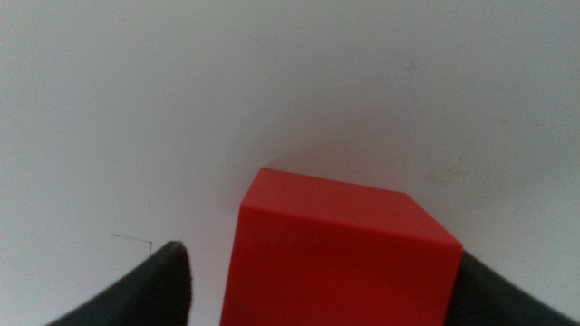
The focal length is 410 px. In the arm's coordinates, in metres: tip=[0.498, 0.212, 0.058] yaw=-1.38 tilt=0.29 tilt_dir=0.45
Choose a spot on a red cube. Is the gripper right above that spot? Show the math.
Red cube: at (335, 244)
Going straight down, the gripper lands at: (313, 271)
Error right in the image ≈ 0.006 m
Error up in the image ≈ 0.013 m
Image right, in the arm's axes = (cos(yaw), sin(yaw)) = (cos(-1.38), sin(-1.38)) = (0.190, -0.982)
Image up, in the arm's axes = (-sin(yaw), cos(yaw)) = (0.982, 0.190)
Move = error right × image right + error up × image up = 0.006 × (0.190, -0.982) + 0.013 × (0.982, 0.190) = (0.014, -0.003) m
Goal = tip + move = (0.498, 0.212) + (0.014, -0.003) = (0.512, 0.209) m
Distance to move = √(0.014² + (-0.003)²) = 0.014 m
Lined up (within 0.02 m)? 0.014 < 0.02, so yes
